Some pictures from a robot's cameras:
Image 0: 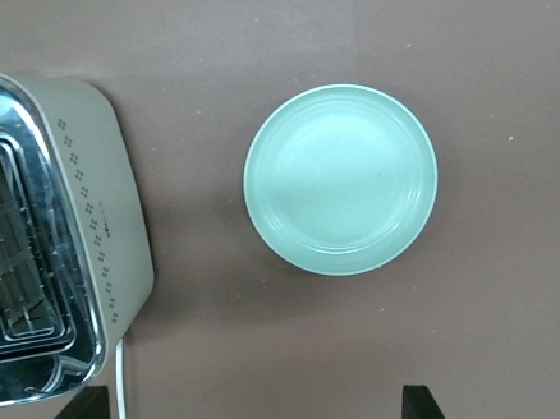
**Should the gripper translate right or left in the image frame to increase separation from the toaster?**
right

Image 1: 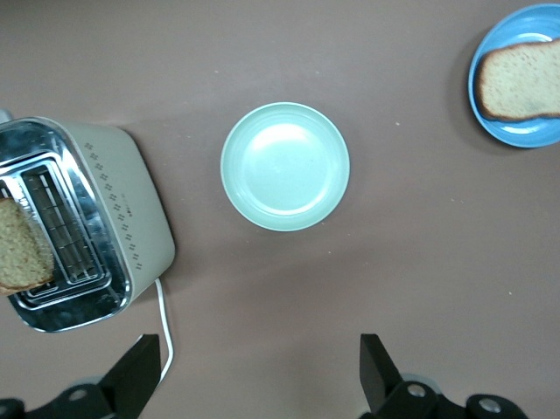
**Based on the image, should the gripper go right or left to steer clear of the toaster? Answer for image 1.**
right

